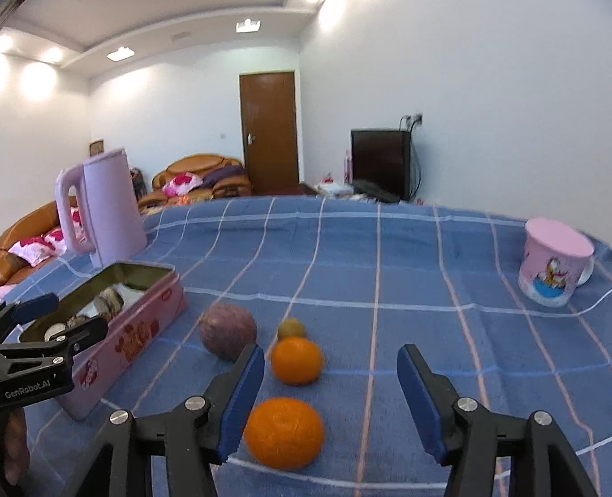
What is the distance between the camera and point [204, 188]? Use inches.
About 130.0 inches.

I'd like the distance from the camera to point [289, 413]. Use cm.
Depth: 13.3 centimetres.

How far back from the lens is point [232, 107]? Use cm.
Around 378.1 centimetres.

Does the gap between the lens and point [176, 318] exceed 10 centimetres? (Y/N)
Y

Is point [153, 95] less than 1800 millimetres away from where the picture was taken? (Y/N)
N

